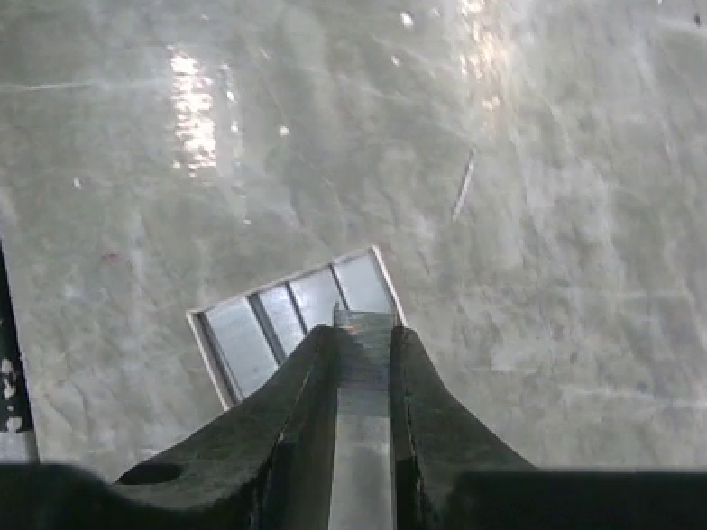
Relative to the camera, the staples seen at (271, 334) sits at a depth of 203 millimetres.
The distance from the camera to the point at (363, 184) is 194 millimetres.
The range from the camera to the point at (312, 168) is 194 millimetres.
